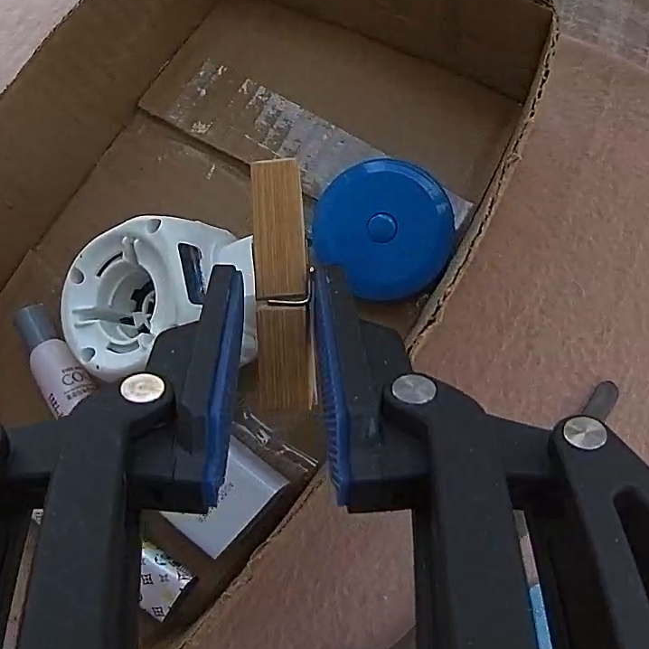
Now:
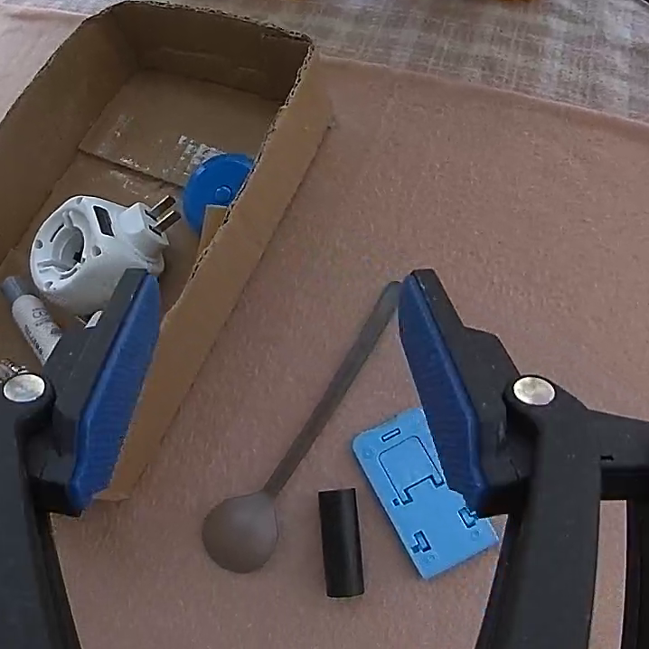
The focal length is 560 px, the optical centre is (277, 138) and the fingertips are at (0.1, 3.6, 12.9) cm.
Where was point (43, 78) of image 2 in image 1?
out of view
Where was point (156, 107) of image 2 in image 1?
[260, 55]
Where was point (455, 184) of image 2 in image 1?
out of view
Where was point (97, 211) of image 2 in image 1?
[182, 251]
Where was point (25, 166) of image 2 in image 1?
[60, 126]
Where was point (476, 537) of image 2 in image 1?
out of view
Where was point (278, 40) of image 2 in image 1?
out of view
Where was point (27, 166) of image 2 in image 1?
[63, 126]
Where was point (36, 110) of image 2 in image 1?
[83, 43]
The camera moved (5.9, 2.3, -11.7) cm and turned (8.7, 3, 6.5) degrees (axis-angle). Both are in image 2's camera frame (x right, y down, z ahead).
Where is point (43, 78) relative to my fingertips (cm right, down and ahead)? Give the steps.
Match in image 1: out of view, so can't triangulate
Depth by eye ≈ 33.3 cm
Right of the camera ≈ -14.9 cm
Down from the camera ≈ -3.8 cm
From the fingertips = (right, down, depth) − fingertips = (-14.9, -3.8, 33.3) − (0.1, 3.6, 12.9) = (-15.0, -7.4, 20.4) cm
Is that point where the fingertips would close? no
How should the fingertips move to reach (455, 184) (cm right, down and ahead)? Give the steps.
Match in image 1: out of view, so can't triangulate
Depth by eye ≈ 28.9 cm
Right of the camera ≈ 9.5 cm
Down from the camera ≈ 2.5 cm
From the fingertips = (right, down, depth) − fingertips = (9.5, 2.5, 28.9) − (0.1, 3.6, 12.9) = (9.4, -1.1, 16.0) cm
Is that point where the fingertips would close? no
